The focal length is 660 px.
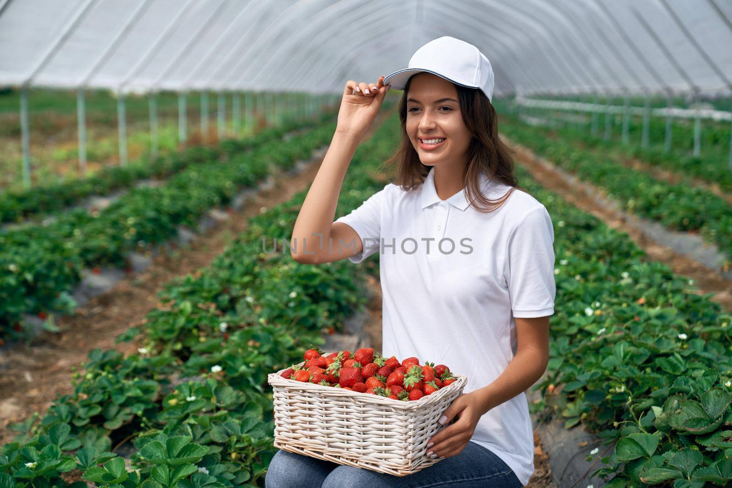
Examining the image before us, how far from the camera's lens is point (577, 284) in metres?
3.82

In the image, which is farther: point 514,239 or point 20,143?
point 20,143

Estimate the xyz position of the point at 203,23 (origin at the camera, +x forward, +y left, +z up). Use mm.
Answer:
(11938, 2915, 3972)

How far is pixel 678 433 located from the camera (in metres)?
1.99

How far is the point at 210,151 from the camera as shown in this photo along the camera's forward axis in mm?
12766

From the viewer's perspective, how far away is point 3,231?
611 cm

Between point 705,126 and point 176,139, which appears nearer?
point 176,139

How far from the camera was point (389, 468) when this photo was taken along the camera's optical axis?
1.47m

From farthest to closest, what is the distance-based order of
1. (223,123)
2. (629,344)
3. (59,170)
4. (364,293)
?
(223,123) → (59,170) → (364,293) → (629,344)

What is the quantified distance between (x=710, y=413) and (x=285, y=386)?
4.02 ft

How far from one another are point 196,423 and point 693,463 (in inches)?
62.6

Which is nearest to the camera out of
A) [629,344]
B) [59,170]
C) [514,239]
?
[514,239]

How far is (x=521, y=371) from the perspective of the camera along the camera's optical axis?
167cm

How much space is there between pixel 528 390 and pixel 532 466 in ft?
6.14

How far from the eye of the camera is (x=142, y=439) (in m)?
2.20

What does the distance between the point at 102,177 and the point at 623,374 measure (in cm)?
859

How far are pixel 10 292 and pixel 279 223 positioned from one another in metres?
2.13

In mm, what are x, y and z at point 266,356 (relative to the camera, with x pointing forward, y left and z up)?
(3004, 452, -507)

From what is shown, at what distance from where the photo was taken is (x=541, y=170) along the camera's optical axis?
559 inches

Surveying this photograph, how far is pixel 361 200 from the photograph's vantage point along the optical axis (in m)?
6.38

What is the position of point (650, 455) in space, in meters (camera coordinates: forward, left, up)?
(1.87, -0.80, -0.60)

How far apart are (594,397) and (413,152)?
1.24 m

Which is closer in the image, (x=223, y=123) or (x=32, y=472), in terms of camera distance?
(x=32, y=472)
